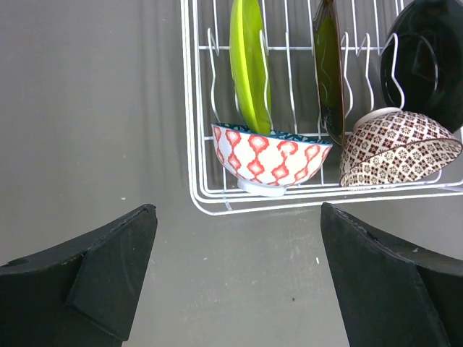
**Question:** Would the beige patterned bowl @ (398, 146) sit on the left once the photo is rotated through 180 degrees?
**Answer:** Yes.

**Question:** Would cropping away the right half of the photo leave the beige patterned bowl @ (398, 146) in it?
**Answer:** No.

